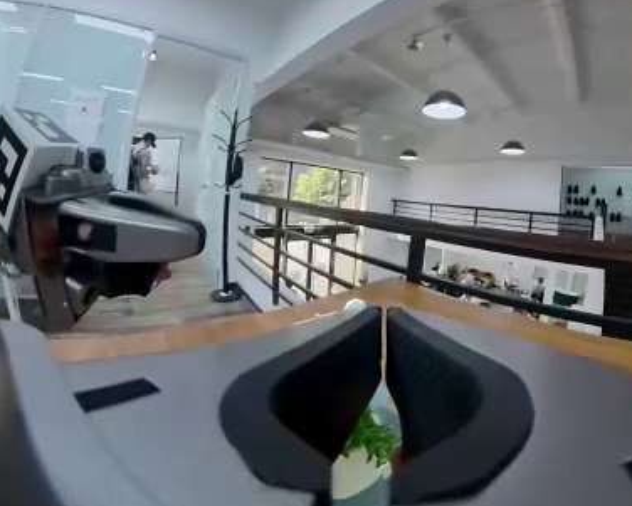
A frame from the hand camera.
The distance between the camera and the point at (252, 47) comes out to 2.18 m.
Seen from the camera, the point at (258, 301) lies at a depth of 2.37 m.
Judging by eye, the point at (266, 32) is 2.18 m from the camera.
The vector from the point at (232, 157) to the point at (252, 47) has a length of 1.22 m.
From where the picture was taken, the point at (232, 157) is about 2.28 m away.
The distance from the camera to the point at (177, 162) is 4.12 m.
